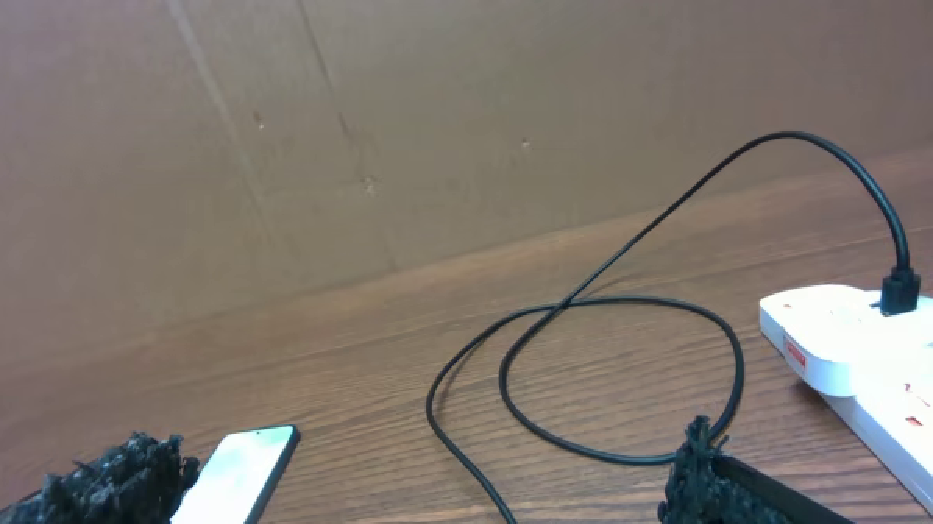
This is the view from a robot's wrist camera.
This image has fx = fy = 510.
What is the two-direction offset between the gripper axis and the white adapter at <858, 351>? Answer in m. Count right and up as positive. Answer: (0.214, -0.067)
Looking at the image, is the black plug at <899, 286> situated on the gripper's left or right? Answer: right
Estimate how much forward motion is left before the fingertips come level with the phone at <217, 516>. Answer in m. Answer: 0.180
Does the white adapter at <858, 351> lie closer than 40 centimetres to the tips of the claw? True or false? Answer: true
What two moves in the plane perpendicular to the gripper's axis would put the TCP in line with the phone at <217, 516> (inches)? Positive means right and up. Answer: (-5.9, -9.0)
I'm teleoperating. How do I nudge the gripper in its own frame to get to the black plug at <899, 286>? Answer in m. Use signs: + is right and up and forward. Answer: (0.235, -0.037, 0.157)
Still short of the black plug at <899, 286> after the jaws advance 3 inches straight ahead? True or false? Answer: true
